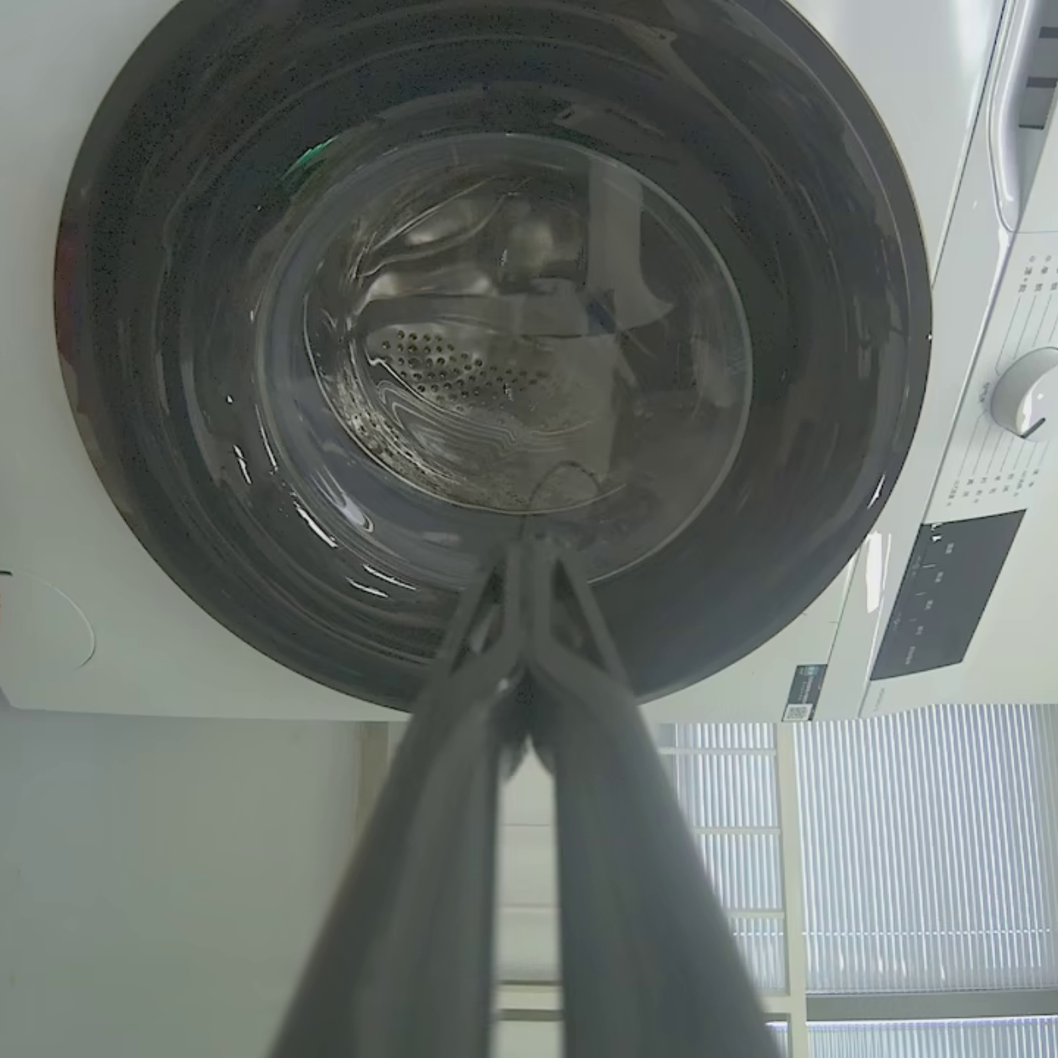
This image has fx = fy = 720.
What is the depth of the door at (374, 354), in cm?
40.8
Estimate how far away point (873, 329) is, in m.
0.397
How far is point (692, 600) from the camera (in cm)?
50.5
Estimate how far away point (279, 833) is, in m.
1.296
